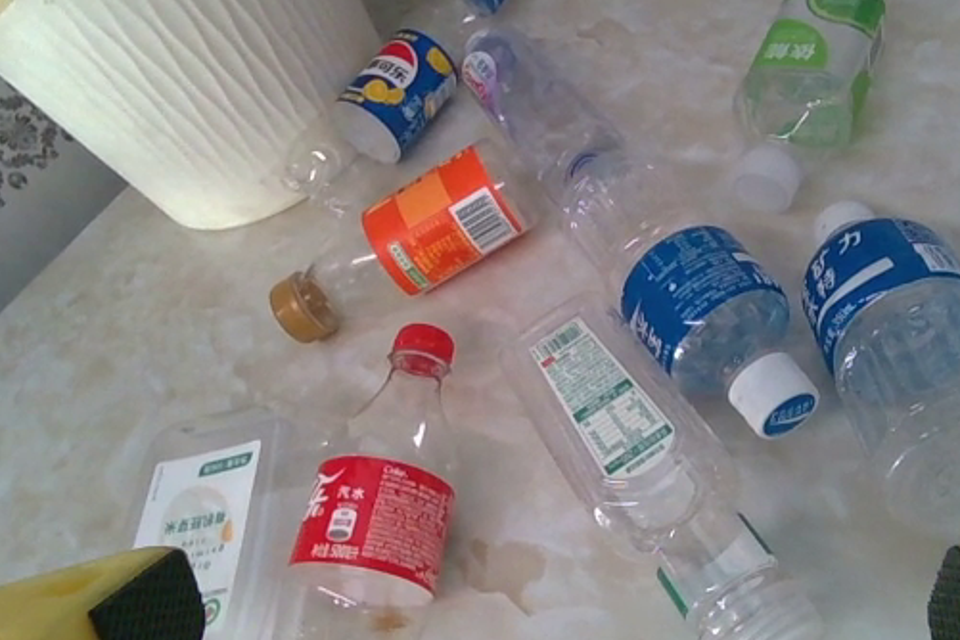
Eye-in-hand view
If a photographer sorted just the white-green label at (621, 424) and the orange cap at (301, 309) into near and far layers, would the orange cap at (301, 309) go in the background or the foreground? the background
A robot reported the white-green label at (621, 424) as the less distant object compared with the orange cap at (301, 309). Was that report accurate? yes
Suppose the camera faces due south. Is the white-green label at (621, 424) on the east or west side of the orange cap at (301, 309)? west
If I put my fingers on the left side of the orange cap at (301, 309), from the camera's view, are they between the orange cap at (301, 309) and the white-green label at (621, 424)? no
